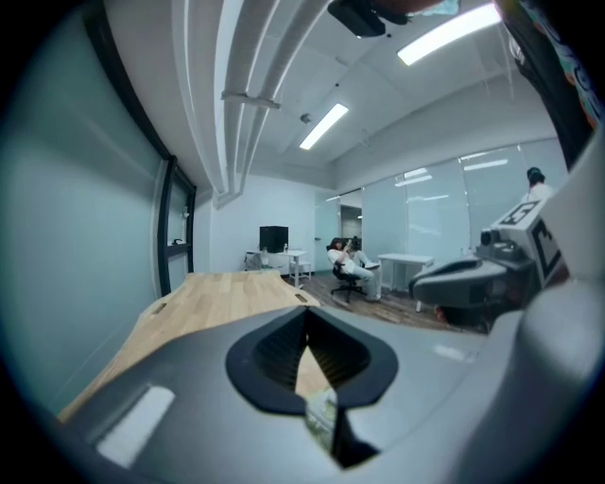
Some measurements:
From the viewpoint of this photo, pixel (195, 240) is 71.3 in away.
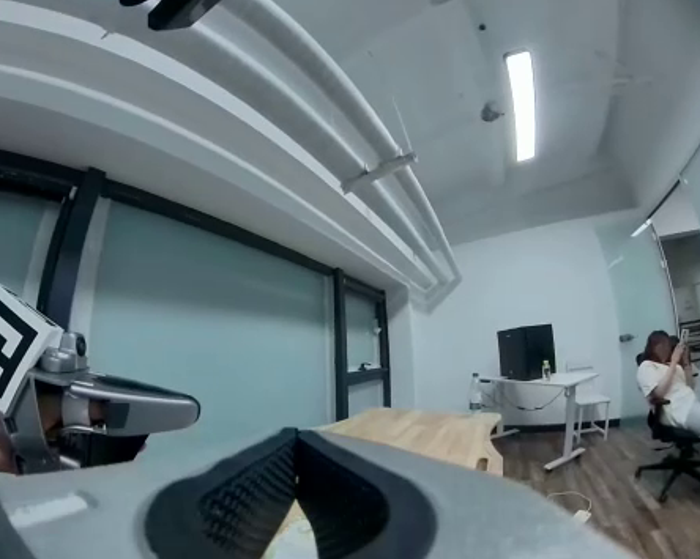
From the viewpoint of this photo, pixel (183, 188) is 32.9 in away.
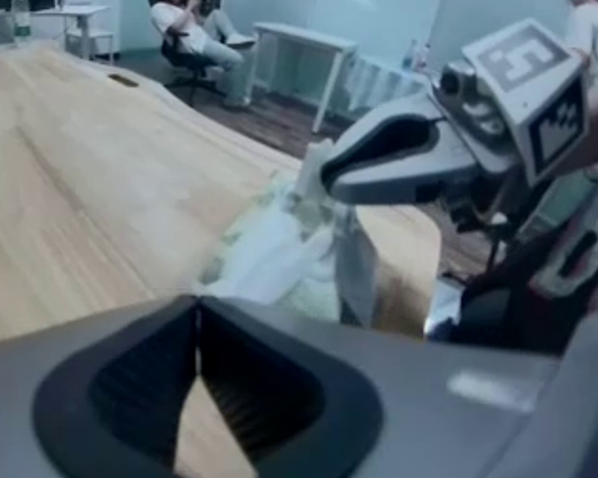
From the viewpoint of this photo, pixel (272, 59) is 106.8 in away.
